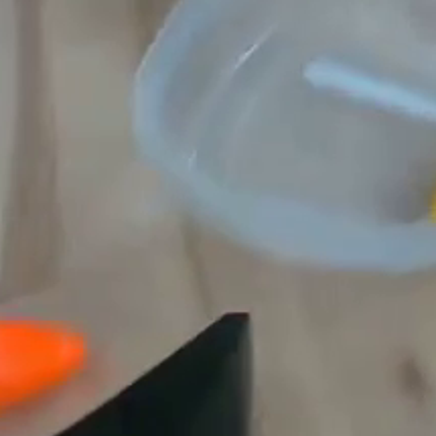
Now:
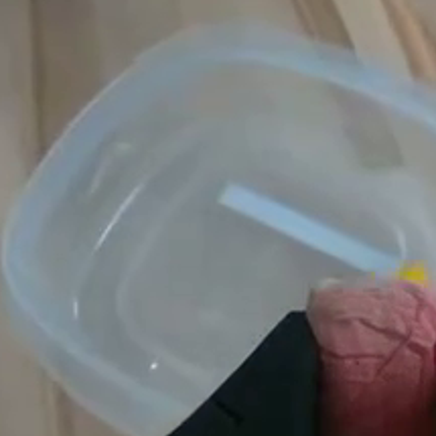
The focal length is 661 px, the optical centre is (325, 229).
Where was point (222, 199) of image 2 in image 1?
[306, 73]
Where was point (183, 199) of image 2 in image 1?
[272, 78]
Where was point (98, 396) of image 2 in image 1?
[217, 216]
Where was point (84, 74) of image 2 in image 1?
out of view
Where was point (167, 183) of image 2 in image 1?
[257, 67]
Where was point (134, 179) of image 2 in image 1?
[229, 65]
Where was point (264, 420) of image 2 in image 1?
on the gripper
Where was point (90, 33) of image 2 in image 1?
out of view
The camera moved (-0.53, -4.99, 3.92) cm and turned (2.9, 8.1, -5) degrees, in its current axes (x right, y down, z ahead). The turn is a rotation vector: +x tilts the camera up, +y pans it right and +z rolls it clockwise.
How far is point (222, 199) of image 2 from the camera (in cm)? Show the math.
In image 1: (306, 73)
Lens distortion: small
With the camera's turn undone = (306, 73) rotated by (-2.9, -8.1, 5) degrees = (225, 101)
Shift in y = 101 - 199 = -98 px
Pixels from centre = 101 - 229 = -128 px
Depth = (focal length * move down - pixels from centre * move ahead) / shift = (661 * (-4.99) - (-128) * 3.92) / (-98) = (-3298.39 - (-501.76)) / (-98) = -2796.63 / (-98) = 28.5 cm
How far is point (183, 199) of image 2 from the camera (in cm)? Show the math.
In image 1: (272, 78)
Lens distortion: small
With the camera's turn undone = (272, 78) rotated by (-2.9, -8.1, 5) degrees = (190, 102)
Shift in y = 102 - 199 = -97 px
Pixels from centre = 102 - 229 = -127 px
Depth = (focal length * move down - pixels from centre * move ahead) / shift = (661 * (-4.99) - (-127) * 3.92) / (-97) = (-3298.39 - (-497.84)) / (-97) = -2800.55 / (-97) = 28.9 cm
